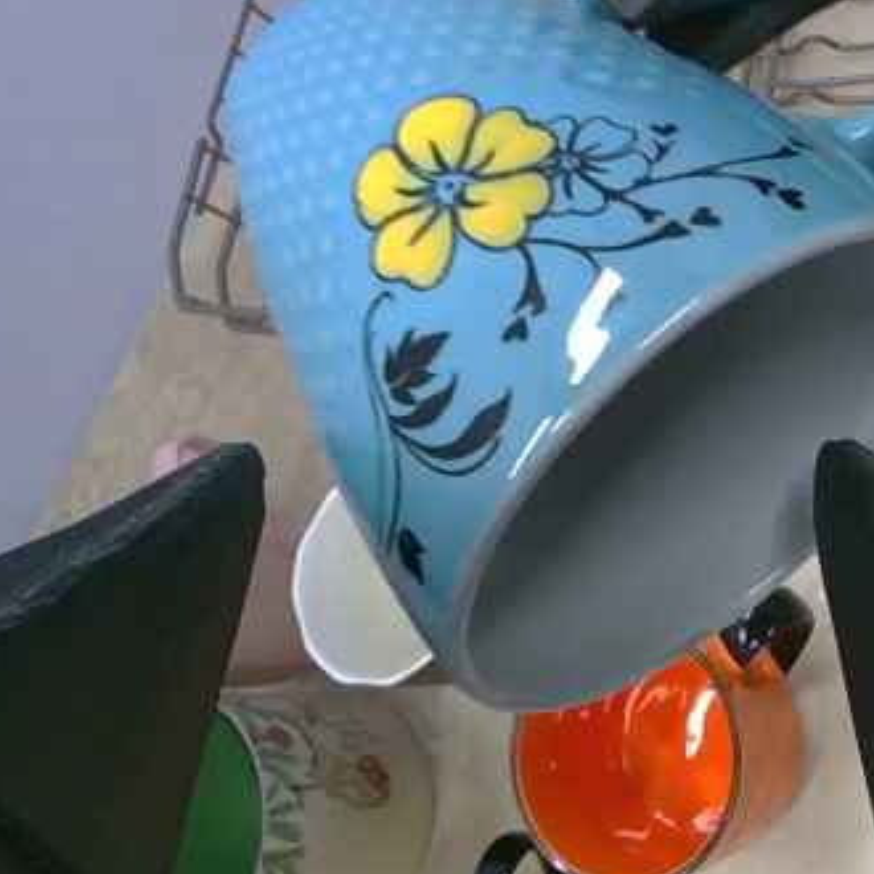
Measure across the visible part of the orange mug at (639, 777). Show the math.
Real span ≈ 10.9 cm
Endpoints: (530, 832), (794, 702)
Span in pixels = √((794 − 530)² + (832 − 702)²) = 294 px
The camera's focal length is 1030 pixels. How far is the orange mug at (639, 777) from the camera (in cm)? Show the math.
Depth = focal length × real span / span in pixels = 1030 × 10.9 / 294 = 38.2 cm
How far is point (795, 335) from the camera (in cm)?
14.9
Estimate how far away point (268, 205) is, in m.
0.137
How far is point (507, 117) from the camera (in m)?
0.118
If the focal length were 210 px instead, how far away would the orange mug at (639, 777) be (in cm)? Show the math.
Depth = focal length × real span / span in pixels = 210 × 10.9 / 294 = 7.8 cm
